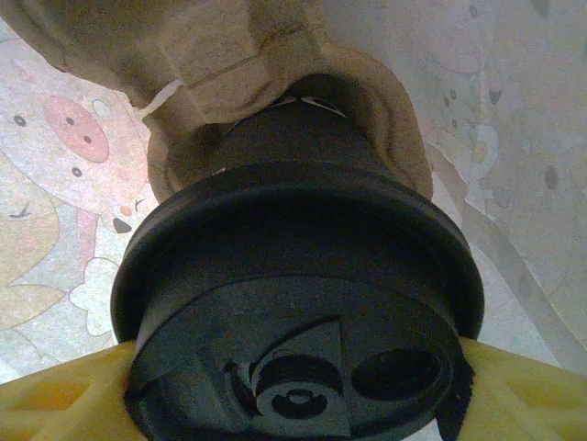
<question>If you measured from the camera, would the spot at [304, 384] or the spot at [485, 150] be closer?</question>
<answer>the spot at [304, 384]</answer>
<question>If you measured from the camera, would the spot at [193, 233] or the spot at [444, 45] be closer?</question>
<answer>the spot at [193, 233]</answer>
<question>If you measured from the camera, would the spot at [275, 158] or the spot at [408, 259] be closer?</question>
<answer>the spot at [408, 259]</answer>
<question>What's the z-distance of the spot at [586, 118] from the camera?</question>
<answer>approx. 17.4 centimeters</answer>
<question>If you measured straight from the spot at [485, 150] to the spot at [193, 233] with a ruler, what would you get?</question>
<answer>approx. 17.0 centimeters</answer>
